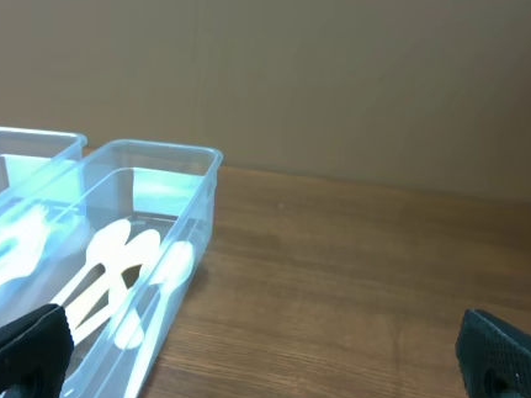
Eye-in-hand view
I need to move sideways to line up with the spoon seen at 110,238, and the move is 161 mm left.
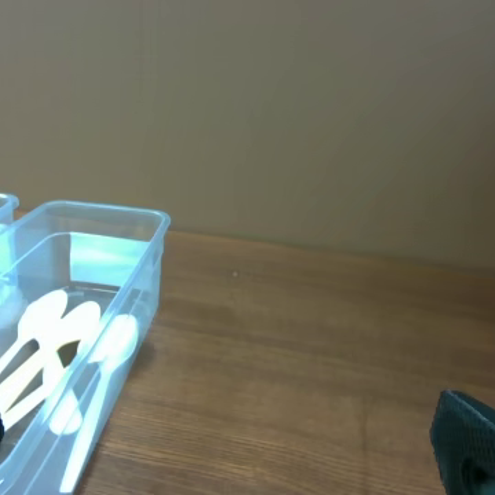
I need to move sideways to line up with the spoon seen at 62,332, and the move is 134 mm left.
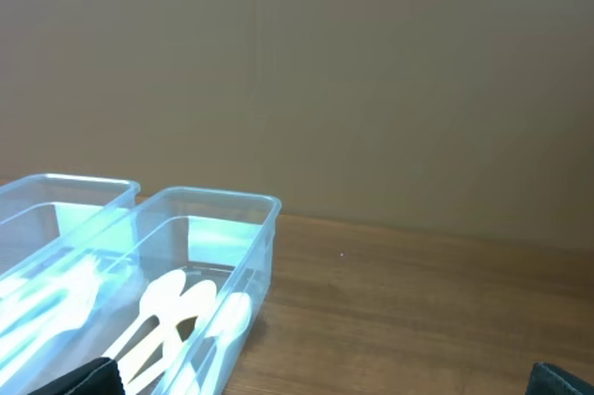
I need to move sideways to line up with the spoon seen at 164,289, and the move is 159 mm left.
